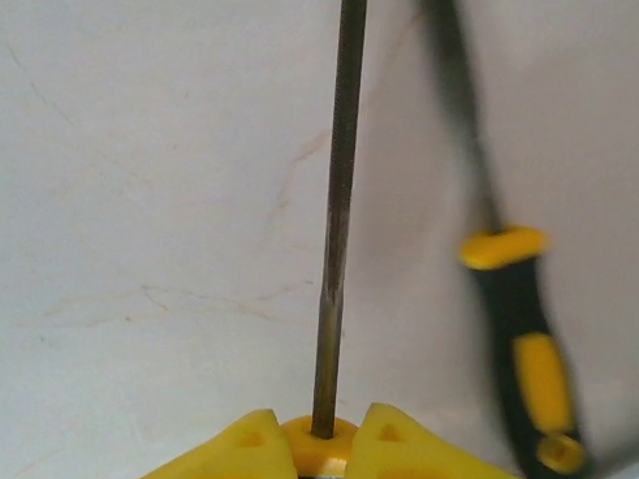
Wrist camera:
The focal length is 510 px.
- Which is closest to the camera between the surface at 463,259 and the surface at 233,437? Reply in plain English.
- In this photo, of the surface at 463,259 and the surface at 233,437, the one closer to the camera is the surface at 233,437.
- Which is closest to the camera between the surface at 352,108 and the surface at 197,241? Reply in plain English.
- In this photo, of the surface at 352,108 and the surface at 197,241, the one closer to the camera is the surface at 352,108.
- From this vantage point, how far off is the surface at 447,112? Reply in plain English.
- The distance between the lens and the surface at 447,112 is 0.109m.
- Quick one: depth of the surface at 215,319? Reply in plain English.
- The picture puts the surface at 215,319 at a depth of 0.114m.
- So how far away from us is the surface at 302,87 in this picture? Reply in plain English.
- The surface at 302,87 appears at a camera distance of 0.106m.
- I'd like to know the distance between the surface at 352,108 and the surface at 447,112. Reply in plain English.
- Straight-line distance, the surface at 352,108 to the surface at 447,112: 0.029m.
